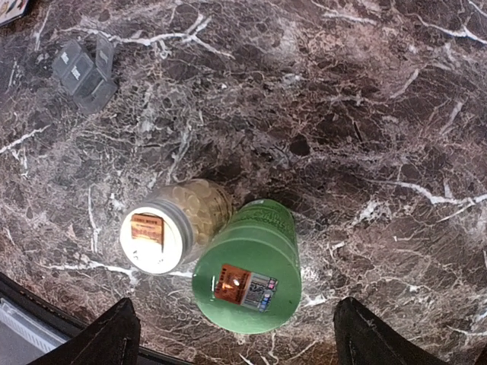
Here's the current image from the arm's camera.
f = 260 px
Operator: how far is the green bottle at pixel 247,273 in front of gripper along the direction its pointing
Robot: 1.7 centimetres.
